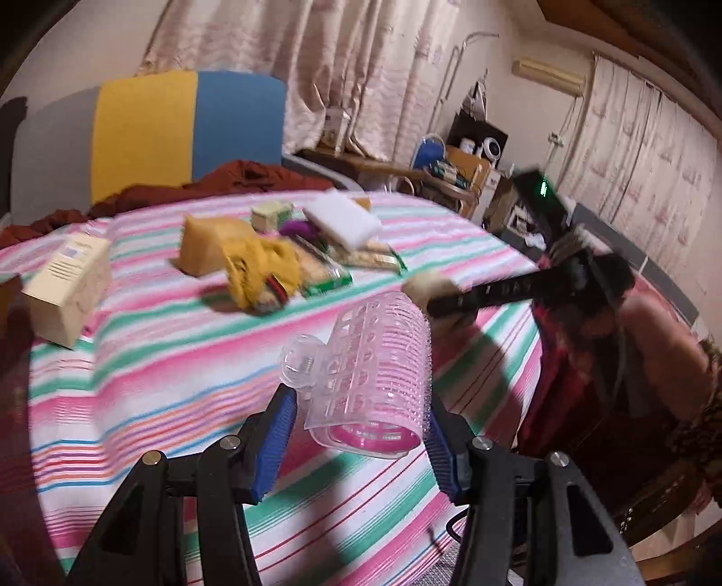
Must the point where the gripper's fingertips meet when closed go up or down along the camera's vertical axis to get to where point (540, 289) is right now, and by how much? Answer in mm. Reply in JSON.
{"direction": "up", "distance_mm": 51}

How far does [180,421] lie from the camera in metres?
0.135

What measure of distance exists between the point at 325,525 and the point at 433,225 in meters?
0.597

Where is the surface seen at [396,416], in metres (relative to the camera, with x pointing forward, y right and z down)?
(0.087, 0.014, 0.034)

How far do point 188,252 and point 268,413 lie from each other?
22.3cm

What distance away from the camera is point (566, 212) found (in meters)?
0.145

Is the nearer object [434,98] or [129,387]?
[129,387]

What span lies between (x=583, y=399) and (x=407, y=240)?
0.367 m

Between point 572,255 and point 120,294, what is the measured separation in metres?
0.378

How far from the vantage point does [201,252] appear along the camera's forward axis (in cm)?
23.5

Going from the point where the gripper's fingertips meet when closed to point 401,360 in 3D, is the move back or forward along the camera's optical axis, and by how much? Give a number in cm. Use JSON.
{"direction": "back", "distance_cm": 3.0}

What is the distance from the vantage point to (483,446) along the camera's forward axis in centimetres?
7.1

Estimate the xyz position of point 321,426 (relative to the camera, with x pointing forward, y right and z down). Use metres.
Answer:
(0.090, -0.012, 0.039)

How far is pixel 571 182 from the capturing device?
1.928 metres

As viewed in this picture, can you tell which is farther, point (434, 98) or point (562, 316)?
point (434, 98)

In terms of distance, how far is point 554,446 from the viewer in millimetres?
241

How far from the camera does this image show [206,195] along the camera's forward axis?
43.3 cm

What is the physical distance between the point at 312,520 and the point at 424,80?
195.2 centimetres

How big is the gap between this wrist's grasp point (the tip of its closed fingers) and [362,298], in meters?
0.167

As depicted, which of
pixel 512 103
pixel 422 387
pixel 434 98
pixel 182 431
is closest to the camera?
pixel 422 387

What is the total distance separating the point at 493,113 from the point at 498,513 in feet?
10.813

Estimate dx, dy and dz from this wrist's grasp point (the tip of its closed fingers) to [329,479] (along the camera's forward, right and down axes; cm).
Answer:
(0.7, -1.4, 5.9)

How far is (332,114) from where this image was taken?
108.1cm

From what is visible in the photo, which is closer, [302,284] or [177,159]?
[302,284]

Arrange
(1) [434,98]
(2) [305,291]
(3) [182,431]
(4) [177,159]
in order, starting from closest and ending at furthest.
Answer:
(3) [182,431]
(2) [305,291]
(4) [177,159]
(1) [434,98]

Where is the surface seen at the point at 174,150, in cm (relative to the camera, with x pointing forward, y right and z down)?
(65.4, -59.5, -54.4)

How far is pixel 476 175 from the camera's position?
184.2 cm
